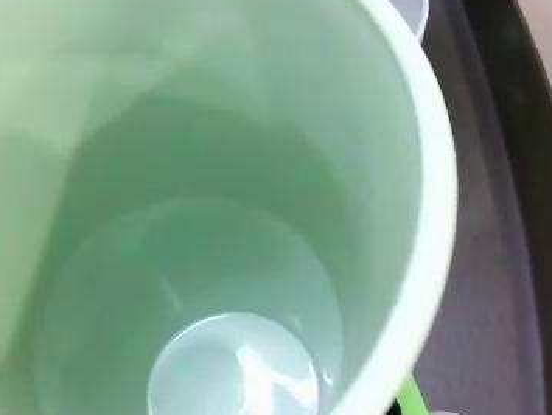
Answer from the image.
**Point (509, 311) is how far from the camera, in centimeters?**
20.0 centimetres

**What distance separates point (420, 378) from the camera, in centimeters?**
19.2 centimetres

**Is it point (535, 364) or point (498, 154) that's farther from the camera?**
point (498, 154)

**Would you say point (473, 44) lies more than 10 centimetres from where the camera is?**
yes

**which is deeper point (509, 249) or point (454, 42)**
point (454, 42)

